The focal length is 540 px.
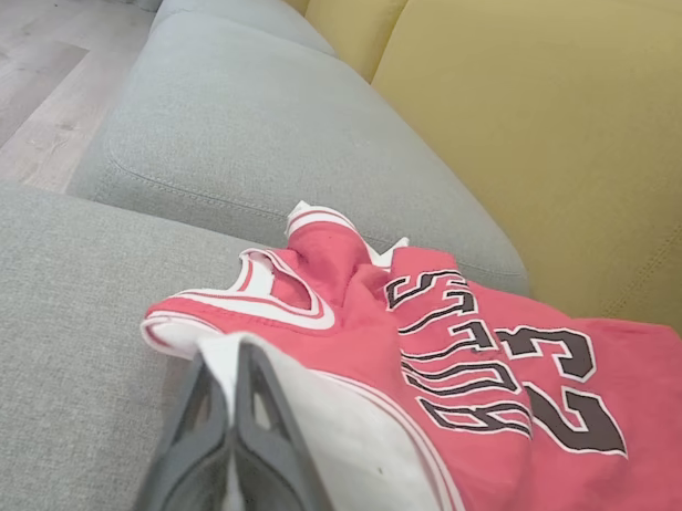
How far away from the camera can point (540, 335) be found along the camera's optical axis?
360 millimetres

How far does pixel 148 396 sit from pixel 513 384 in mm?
182

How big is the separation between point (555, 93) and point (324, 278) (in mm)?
631

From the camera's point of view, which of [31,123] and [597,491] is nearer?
[597,491]

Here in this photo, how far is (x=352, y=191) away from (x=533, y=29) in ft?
1.707

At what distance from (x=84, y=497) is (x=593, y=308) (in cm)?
65.3

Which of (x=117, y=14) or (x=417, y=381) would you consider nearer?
(x=417, y=381)

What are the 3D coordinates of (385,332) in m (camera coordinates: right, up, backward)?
(0.023, -0.041, -0.296)

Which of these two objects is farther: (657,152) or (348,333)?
(657,152)

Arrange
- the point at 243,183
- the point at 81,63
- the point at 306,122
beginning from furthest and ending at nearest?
the point at 81,63
the point at 306,122
the point at 243,183

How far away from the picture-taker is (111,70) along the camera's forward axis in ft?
6.395

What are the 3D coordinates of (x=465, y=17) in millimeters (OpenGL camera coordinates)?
(239, 471, -1190)

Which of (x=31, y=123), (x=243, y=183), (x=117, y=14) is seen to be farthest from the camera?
(x=117, y=14)

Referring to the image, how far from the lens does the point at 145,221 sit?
1.280ft

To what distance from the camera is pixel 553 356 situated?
0.346m

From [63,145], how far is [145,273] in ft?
3.779

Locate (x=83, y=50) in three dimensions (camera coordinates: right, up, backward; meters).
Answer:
(-0.998, 0.814, -2.045)

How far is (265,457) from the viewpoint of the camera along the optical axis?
0.073 metres

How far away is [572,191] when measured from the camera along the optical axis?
2.514 feet

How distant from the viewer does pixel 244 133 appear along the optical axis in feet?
2.168

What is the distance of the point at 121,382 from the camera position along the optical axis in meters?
0.226

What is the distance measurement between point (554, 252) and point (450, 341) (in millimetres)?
489

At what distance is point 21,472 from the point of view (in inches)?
6.72
